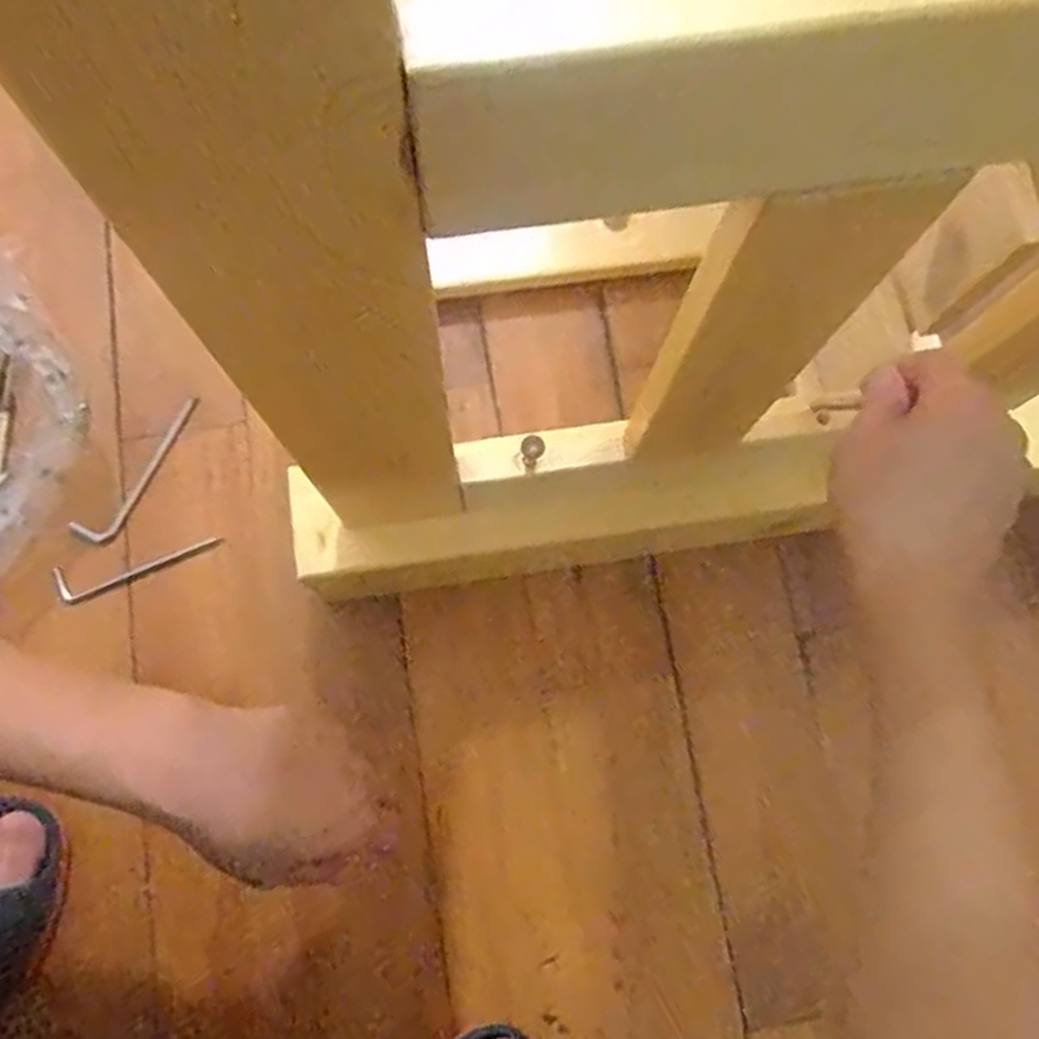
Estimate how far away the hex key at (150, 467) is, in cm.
60.0
